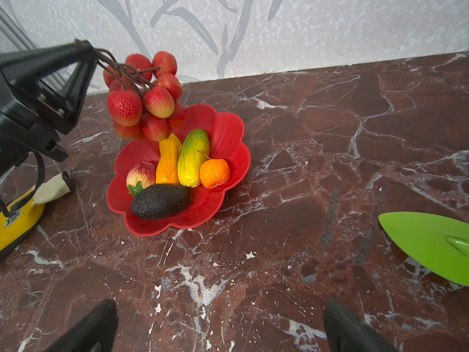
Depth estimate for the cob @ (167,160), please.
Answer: The cob @ (167,160) sits about 371 mm away.
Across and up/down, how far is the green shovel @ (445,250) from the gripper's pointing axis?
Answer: In the gripper's frame, pointing the fingers straight at the green shovel @ (445,250) calls for a shift of 234 mm right and 62 mm down.
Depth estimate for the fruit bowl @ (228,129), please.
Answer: The fruit bowl @ (228,129) sits about 381 mm away.
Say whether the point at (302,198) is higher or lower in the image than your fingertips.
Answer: In the image, the point at (302,198) appears higher than the fingertips.
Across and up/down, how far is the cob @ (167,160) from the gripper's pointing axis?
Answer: In gripper coordinates, pointing the fingers straight at the cob @ (167,160) calls for a shift of 84 mm left and 38 mm down.
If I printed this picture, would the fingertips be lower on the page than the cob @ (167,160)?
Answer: Yes.
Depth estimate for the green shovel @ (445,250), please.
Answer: The green shovel @ (445,250) sits about 215 mm away.
